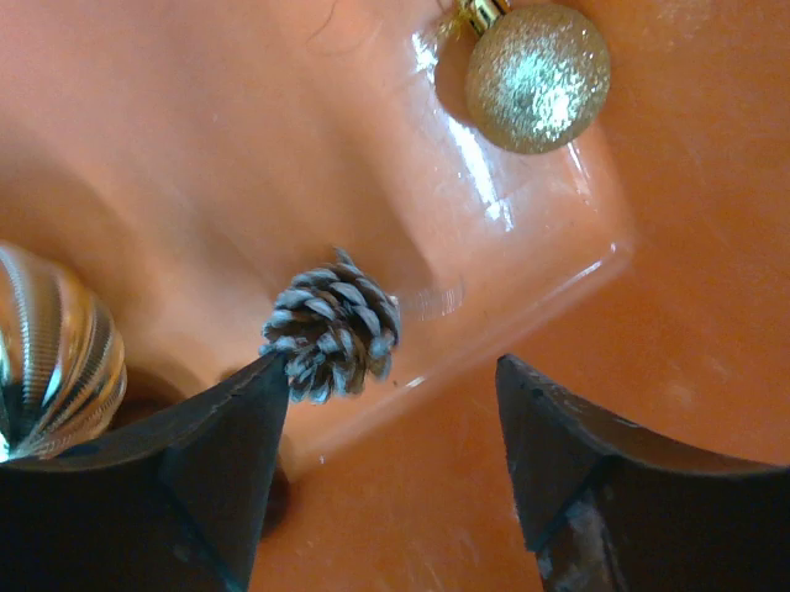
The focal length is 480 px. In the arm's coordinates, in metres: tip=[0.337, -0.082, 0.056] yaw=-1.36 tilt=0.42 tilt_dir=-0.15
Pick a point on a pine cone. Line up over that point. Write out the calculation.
Pine cone: at (336, 323)
Where the gripper would land: (387, 350)
Gap right in the image: about -0.016 m
Gap up in the image: about 0.012 m
Image right, in the arm's axes = (cos(yaw), sin(yaw)) = (cos(-1.36), sin(-1.36)) = (0.209, -0.978)
Image up, in the arm's axes = (-sin(yaw), cos(yaw)) = (0.978, 0.209)
Move = gap right * image right + gap up * image up = -0.016 * (0.209, -0.978) + 0.012 * (0.978, 0.209) = (0.008, 0.018) m
Target = tip + move = (0.337, -0.082) + (0.008, 0.018) = (0.345, -0.064) m
Distance to move = sqrt(0.008^2 + 0.018^2) = 0.01970 m
Lined up to begin with (within 0.02 m)? 0.01970 < 0.02, so yes
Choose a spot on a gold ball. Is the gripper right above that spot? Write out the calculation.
Gold ball: at (538, 73)
Where the gripper would land: (387, 350)
Gap right in the image: about 0.037 m
Gap up in the image: about 0.081 m
Image right, in the arm's axes = (cos(yaw), sin(yaw)) = (cos(-1.36), sin(-1.36)) = (0.209, -0.978)
Image up, in the arm's axes = (-sin(yaw), cos(yaw)) = (0.978, 0.209)
Move = gap right * image right + gap up * image up = 0.037 * (0.209, -0.978) + 0.081 * (0.978, 0.209) = (0.087, -0.019) m
Target = tip + move = (0.337, -0.082) + (0.087, -0.019) = (0.424, -0.101) m
Distance to move = sqrt(0.087^2 + (-0.019)^2) = 0.089 m
Lined up (within 0.02 m)? 0.089 >= 0.02, so no
